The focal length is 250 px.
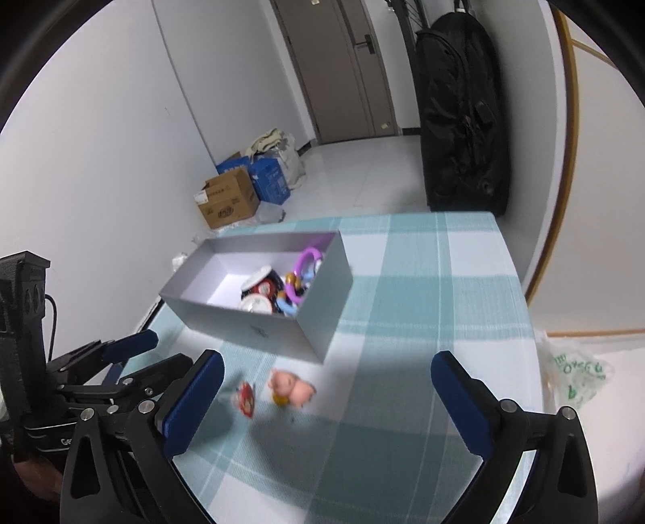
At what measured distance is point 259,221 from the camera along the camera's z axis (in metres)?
1.143

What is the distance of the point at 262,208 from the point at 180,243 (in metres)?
0.459

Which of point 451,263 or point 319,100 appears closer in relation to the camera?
point 451,263

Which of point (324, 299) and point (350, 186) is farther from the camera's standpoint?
point (350, 186)

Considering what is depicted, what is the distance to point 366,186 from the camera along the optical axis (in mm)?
1361

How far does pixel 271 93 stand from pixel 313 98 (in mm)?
530

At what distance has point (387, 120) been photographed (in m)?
1.969

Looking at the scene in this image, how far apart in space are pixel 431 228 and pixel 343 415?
231 millimetres

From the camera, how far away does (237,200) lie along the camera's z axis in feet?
3.551

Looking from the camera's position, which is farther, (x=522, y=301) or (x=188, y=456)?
(x=522, y=301)

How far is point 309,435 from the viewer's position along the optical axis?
0.494 feet

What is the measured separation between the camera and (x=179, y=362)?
0.129 m

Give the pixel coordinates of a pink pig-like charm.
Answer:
(292, 391)

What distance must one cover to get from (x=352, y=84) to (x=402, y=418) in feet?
8.267

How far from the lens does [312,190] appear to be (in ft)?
4.902

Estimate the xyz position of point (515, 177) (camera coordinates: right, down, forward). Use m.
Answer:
(0.327, -0.179, 0.316)

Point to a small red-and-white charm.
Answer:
(244, 398)

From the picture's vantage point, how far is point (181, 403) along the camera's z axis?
0.213 ft

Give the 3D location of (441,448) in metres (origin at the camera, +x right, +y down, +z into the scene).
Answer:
(0.072, 0.107, 0.120)
